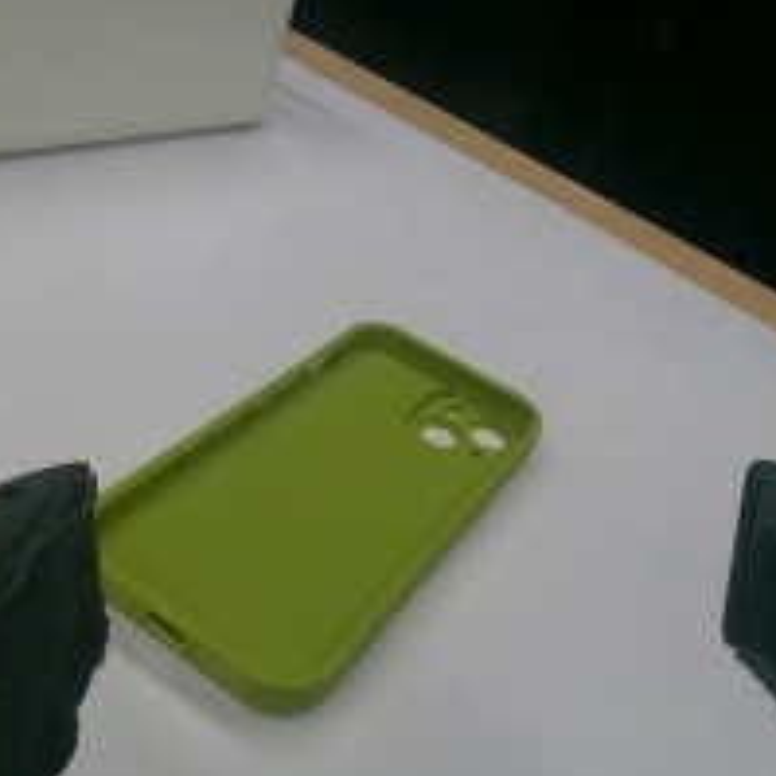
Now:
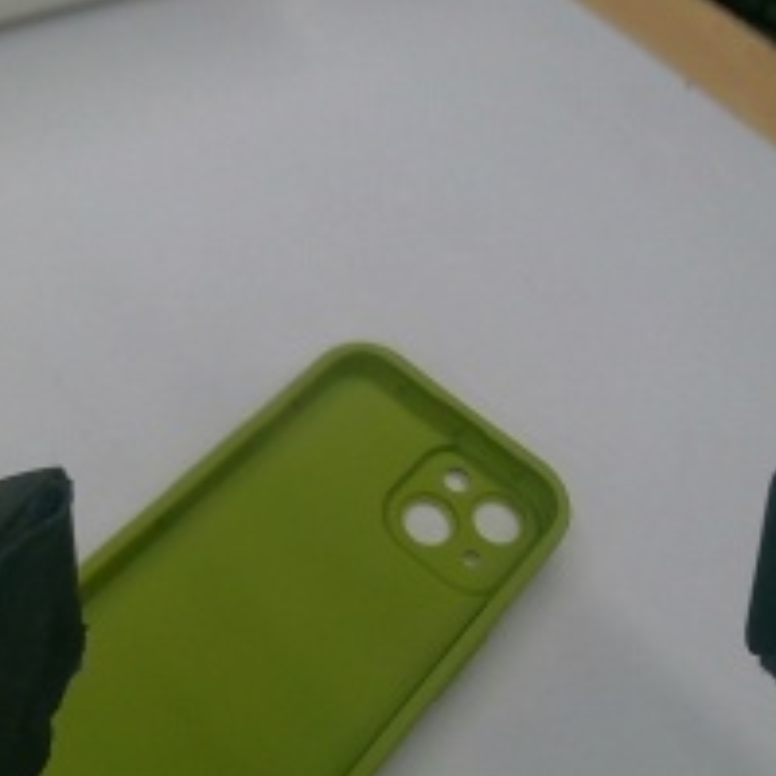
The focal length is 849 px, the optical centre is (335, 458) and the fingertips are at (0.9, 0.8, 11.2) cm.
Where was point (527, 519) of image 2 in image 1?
[509, 435]
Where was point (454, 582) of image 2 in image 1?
[461, 473]
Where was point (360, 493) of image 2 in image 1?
[382, 418]
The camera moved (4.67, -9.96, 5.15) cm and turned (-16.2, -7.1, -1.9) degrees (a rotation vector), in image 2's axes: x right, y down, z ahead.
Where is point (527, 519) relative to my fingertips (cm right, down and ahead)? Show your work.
In image 1: (509, 435)
Lens distortion: small
With the camera's turn undone = (509, 435) rotated by (16.2, 7.1, 1.9) degrees = (639, 189)
Parallax in y = 189 − 519 = -330 px
Pixels from centre = 189 − 458 = -269 px
Depth = (focal length × move down − pixels from centre × move ahead) / parallax = (849 × (-9.96) − (-269) × 5.15) / (-330) = (-8456.04 − (-1385.35)) / (-330) = -7070.69 / (-330) = 21.4 cm
Right of the camera = (x − centre x) × depth / focal length = (527 − 335) × 21.4 / 849 = 4.8 cm
Down from the camera = (y − centre y) × depth / focal length = (519 − 458) × 21.4 / 849 = 1.5 cm
From the fingertips = (right, down, depth) − fingertips = (4.8, 1.5, 21.4) − (0.9, 0.8, 11.2) = (3.9, 0.7, 10.2) cm
Between the fingers? no
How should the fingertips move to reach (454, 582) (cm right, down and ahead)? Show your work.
In image 1: (461, 473)
Lens distortion: small
With the camera's turn undone = (461, 473) rotated by (16.2, 7.1, 1.9) degrees = (582, 231)
Parallax in y = 231 − 582 = -351 px
Pixels from centre = 231 − 458 = -227 px
Depth = (focal length × move down − pixels from centre × move ahead) / parallax = (849 × (-9.96) − (-227) × 5.15) / (-351) = (-8456.04 − (-1169.05)) / (-351) = -7286.99 / (-351) = 20.8 cm
Right of the camera = (x − centre x) × depth / focal length = (454 − 335) × 20.8 / 849 = 2.9 cm
Down from the camera = (y − centre y) × depth / focal length = (582 − 458) × 20.8 / 849 = 3.0 cm
From the fingertips = (right, down, depth) − fingertips = (2.9, 3.0, 20.8) − (0.9, 0.8, 11.2) = (2.0, 2.2, 9.6) cm
Between the fingers? no
